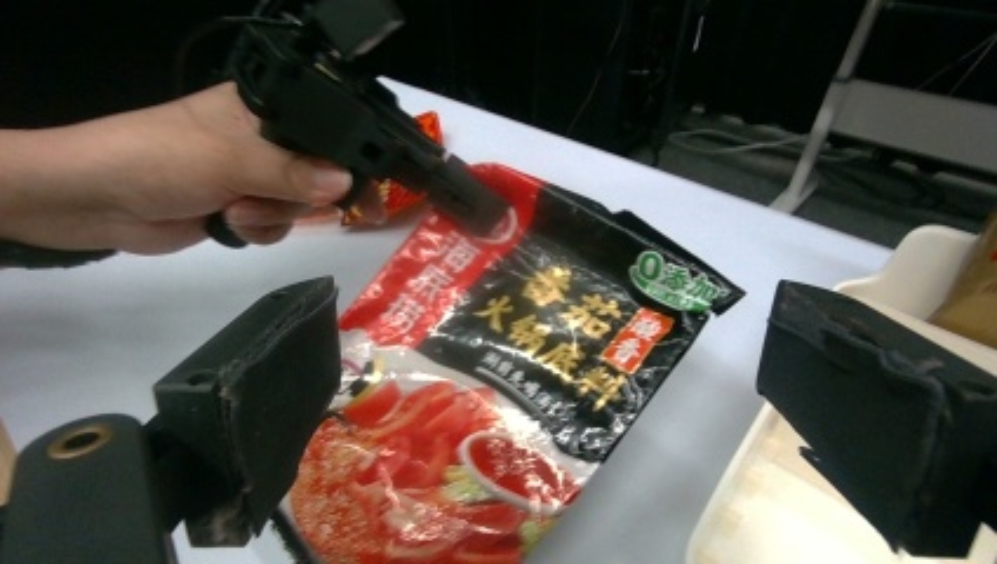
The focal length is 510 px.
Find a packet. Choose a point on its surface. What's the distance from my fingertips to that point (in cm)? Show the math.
Where the fingertips would meet: at (537, 320), depth ~ 11.2 cm
Packet: at (518, 334), depth ~ 24.7 cm
Forward = object depth - fingertip depth = 24.7 - 11.2 = 13.5 cm
Right of the fingertips ~ 0.2 cm
Down from the fingertips ~ 1.7 cm
Total distance = sqrt(forward**2 + right**2 + down**2) = sqrt(13.5**2 + 0.2**2 + 1.7**2) = 13.6 cm
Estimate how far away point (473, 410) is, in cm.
23.5
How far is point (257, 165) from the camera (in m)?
0.226
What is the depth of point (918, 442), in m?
0.063
